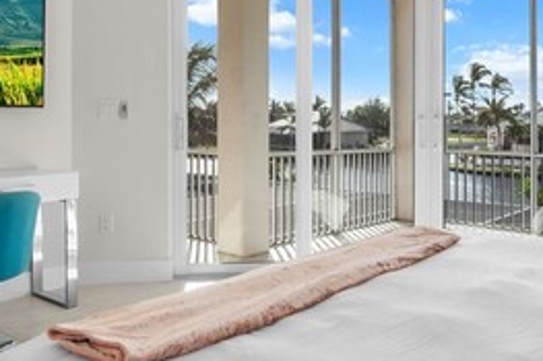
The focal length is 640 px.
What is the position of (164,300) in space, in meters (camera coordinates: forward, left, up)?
(1.58, 0.25, -0.28)

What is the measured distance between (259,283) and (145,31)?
272cm

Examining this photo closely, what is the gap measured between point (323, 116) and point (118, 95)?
1.34 metres

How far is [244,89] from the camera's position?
13.9ft

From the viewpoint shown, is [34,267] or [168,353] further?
[34,267]

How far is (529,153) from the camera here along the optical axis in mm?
3865

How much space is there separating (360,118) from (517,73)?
1082 mm

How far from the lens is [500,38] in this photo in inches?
156

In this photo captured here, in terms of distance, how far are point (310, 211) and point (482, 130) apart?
126cm

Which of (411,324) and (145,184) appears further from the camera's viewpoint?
(145,184)

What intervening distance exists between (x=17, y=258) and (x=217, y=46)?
1977mm

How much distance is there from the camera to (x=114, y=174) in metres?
4.09

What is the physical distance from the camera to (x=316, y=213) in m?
4.41

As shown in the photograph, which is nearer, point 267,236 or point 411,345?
point 411,345

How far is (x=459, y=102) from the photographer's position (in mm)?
4207

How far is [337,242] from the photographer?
4.49 meters

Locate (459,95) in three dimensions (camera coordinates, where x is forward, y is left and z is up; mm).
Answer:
(4199, -1275, 576)

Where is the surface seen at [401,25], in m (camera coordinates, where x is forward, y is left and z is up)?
(4.31, -0.91, 1.08)

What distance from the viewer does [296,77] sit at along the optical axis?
13.8ft

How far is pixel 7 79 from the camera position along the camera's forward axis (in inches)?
143

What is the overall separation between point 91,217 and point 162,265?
1.72 feet
